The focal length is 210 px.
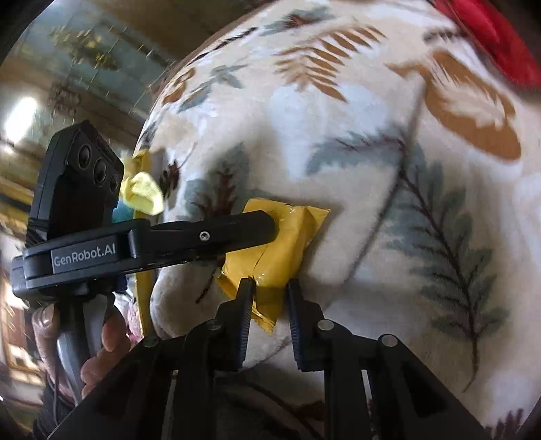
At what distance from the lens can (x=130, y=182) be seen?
22.7cm

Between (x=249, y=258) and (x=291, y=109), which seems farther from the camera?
(x=291, y=109)

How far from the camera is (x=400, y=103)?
0.431 feet

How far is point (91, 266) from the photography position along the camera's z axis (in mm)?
76

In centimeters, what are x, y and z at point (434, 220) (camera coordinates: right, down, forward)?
(10.4, -0.1, 10.5)

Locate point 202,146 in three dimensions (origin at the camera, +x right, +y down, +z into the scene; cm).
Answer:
(-8.7, -9.6, 25.3)

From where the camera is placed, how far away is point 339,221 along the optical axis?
0.138 metres

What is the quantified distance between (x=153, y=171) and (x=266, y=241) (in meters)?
0.236

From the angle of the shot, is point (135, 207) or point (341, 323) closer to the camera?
point (341, 323)

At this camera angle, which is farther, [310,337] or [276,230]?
[276,230]

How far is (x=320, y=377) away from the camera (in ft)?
0.360

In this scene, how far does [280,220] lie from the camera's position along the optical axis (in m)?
0.131

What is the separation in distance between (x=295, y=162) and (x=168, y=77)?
0.659m

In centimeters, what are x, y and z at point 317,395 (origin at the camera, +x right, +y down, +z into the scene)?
(3.2, 11.7, 10.3)

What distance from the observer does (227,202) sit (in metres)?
0.198

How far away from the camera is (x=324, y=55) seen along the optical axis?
0.192m

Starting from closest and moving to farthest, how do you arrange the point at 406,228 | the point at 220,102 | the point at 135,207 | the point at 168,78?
the point at 406,228, the point at 135,207, the point at 220,102, the point at 168,78

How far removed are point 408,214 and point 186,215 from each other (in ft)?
0.704

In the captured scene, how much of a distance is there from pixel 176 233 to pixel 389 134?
0.158 metres

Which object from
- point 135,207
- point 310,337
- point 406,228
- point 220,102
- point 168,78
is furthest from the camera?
point 168,78

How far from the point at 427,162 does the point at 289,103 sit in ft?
0.480

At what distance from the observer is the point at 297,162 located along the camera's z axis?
172 millimetres
